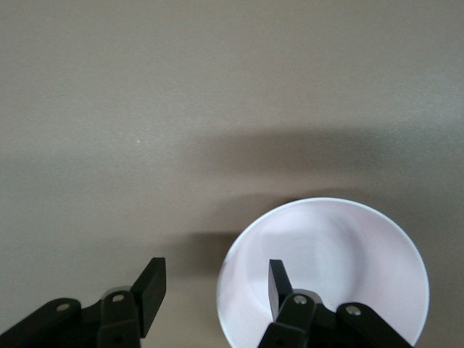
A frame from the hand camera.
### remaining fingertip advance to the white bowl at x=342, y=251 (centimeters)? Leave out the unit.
3.1

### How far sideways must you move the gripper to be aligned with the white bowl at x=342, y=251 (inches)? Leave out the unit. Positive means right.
3.4

